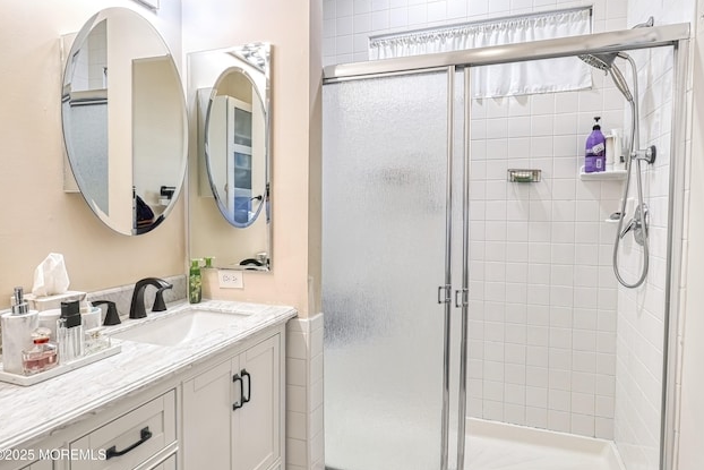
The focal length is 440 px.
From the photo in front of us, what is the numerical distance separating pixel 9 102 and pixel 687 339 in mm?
2416

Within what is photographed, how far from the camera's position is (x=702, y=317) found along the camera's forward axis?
150 centimetres

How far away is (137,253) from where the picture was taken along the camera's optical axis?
1.82 metres

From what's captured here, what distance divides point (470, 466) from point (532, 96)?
7.08 feet

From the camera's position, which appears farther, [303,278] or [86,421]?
[303,278]

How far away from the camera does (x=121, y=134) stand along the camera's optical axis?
1.68m

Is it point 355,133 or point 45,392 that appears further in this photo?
point 355,133

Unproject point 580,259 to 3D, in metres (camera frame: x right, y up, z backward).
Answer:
(1.33, -0.14, -2.55)

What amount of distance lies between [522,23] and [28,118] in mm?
2553

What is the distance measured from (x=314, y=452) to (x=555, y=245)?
1761 mm

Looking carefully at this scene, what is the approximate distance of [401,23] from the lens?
2.87 metres

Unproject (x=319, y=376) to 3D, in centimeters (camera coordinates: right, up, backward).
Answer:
(-15, -64, -199)

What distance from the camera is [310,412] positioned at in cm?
190

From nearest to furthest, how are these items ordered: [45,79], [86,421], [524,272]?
1. [86,421]
2. [45,79]
3. [524,272]

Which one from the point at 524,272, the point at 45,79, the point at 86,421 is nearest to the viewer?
the point at 86,421

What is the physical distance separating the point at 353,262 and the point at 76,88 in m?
1.26

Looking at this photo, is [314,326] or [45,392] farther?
[314,326]

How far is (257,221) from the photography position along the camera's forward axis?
6.39 feet

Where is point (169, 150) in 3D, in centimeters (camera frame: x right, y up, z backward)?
(-78, 36, -188)

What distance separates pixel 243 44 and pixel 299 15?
0.28 meters

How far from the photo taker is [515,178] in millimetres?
2625

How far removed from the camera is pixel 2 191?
4.35ft

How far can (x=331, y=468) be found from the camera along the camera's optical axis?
2153 mm
